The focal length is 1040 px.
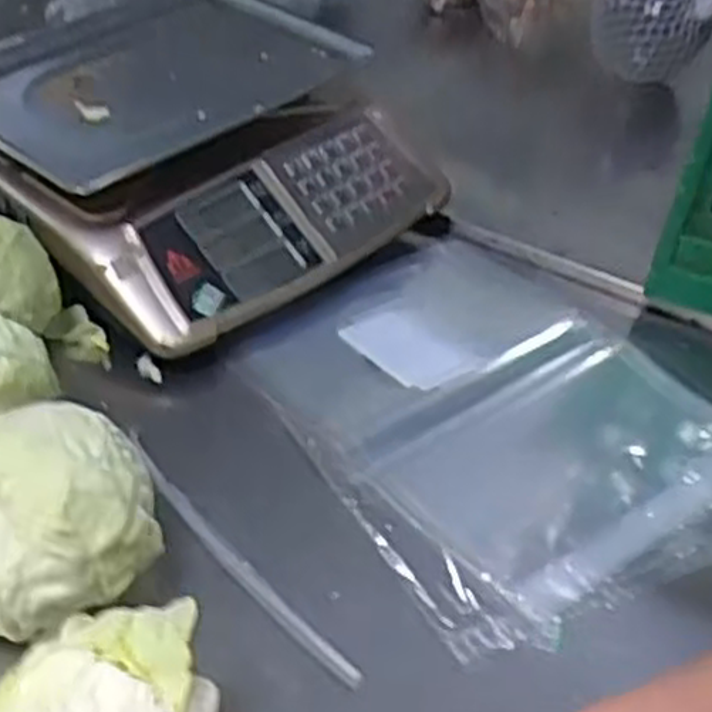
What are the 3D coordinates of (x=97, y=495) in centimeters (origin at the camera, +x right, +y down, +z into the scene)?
(-13.9, 7.5, 54.6)

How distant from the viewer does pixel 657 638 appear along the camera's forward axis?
0.62 metres

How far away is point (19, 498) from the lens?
534mm

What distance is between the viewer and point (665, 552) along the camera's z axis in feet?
2.28

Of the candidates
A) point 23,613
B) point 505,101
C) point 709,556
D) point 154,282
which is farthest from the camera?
point 505,101

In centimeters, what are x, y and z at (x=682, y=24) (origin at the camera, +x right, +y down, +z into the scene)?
(37.3, -37.8, 129.4)

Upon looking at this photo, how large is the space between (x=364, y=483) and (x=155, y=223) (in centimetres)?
26.6

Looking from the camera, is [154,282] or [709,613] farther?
[154,282]

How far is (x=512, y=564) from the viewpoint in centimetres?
66.0

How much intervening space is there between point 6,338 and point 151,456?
4.93 inches

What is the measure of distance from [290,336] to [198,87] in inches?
10.91

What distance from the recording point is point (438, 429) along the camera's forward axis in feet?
2.49

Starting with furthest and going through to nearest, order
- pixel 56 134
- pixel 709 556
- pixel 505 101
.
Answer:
pixel 505 101 → pixel 56 134 → pixel 709 556

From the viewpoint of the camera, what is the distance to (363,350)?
2.698 feet

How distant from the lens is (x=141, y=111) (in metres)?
0.89

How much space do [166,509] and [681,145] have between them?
1.04 meters

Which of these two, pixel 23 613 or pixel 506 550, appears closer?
pixel 23 613

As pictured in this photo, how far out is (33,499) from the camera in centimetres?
53.3

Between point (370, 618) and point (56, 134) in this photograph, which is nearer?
point (370, 618)

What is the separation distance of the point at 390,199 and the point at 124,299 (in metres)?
0.27

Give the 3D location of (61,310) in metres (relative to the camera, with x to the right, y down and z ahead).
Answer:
(-0.232, -0.036, 0.809)

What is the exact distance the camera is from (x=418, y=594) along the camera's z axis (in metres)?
0.64

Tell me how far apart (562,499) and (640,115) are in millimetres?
840
